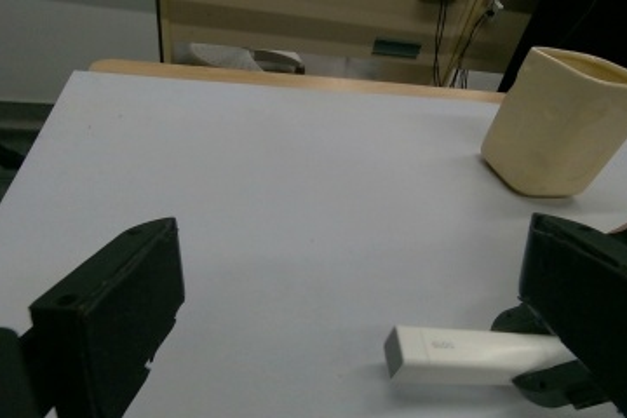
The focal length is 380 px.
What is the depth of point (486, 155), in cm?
36.5
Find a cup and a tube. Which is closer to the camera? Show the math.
Cup: at (566, 122), depth ≈ 29.1 cm
Tube: at (465, 356), depth ≈ 16.7 cm
Depths: 16.7 < 29.1
Closer: tube
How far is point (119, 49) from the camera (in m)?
1.237
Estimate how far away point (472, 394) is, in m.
0.186
